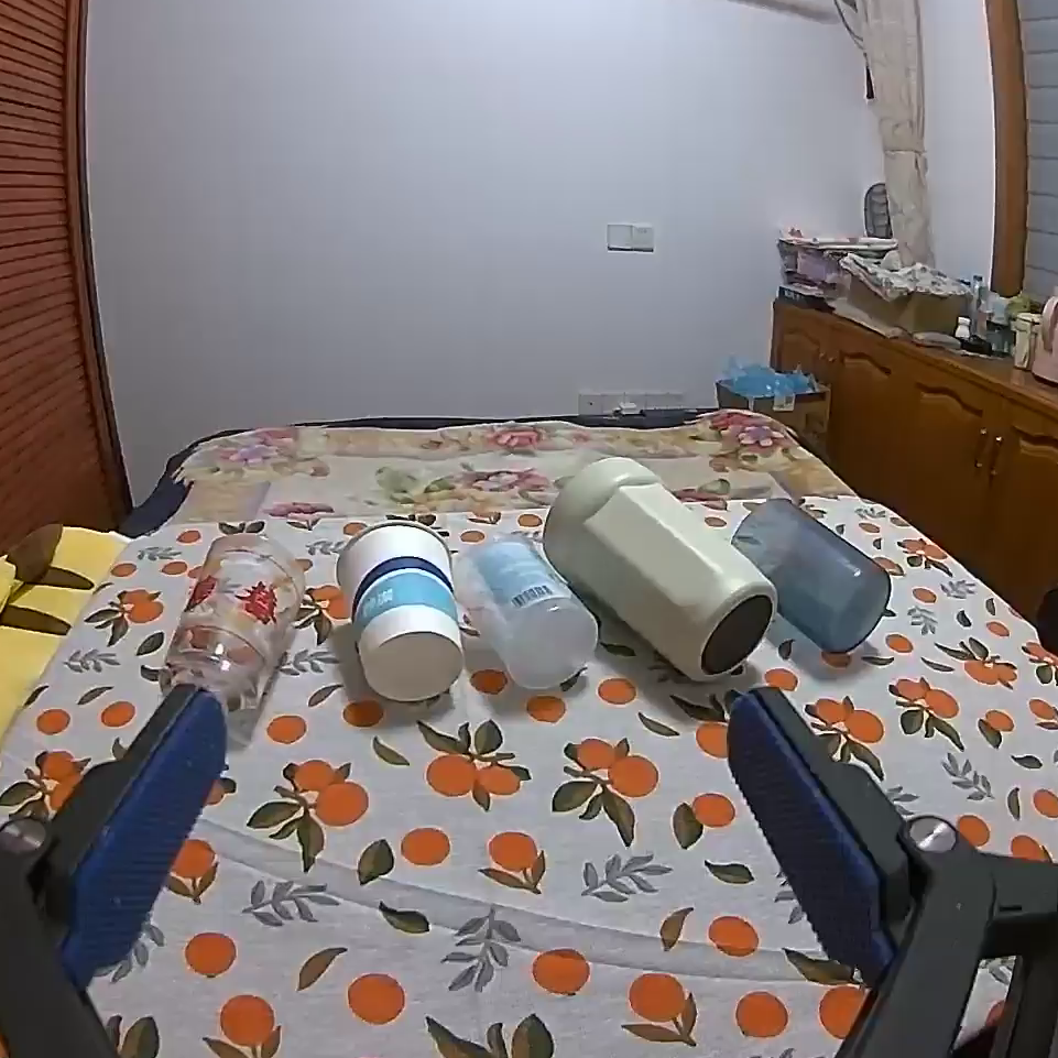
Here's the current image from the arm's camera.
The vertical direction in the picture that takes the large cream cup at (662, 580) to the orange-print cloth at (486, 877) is down.
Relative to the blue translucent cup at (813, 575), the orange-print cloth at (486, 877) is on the left in the image.
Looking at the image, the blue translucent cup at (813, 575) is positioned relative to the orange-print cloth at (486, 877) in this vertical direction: up.
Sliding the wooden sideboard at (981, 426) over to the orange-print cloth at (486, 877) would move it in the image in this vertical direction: down.
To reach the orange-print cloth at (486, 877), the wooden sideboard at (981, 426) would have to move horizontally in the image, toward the left.
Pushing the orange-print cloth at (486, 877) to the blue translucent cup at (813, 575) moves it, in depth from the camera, farther
